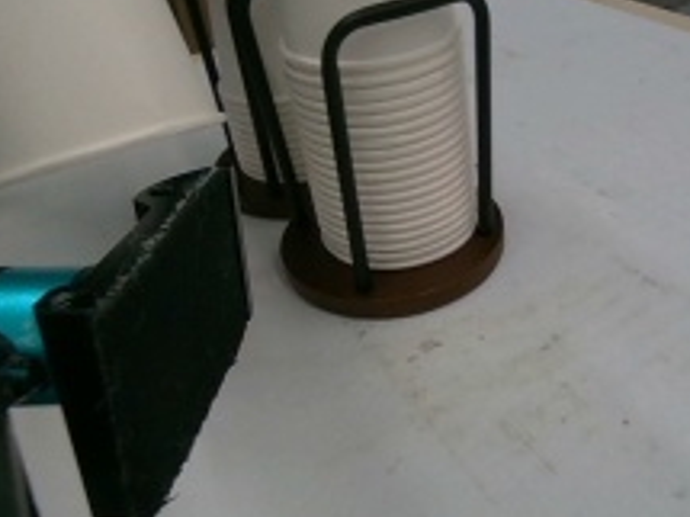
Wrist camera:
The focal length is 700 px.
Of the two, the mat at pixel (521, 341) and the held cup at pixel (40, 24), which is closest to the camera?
the held cup
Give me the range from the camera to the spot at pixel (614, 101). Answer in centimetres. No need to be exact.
~43 centimetres
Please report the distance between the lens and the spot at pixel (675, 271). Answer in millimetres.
~291 millimetres
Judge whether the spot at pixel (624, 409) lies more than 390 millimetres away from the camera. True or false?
false
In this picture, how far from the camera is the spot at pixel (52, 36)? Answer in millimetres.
~181 millimetres
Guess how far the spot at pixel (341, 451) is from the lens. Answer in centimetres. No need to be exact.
~25 centimetres
